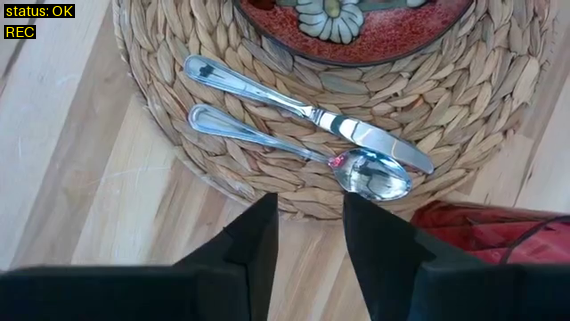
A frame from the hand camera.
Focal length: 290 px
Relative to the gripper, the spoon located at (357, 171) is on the right.
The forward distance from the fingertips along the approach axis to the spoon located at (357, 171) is 102 millimetres.
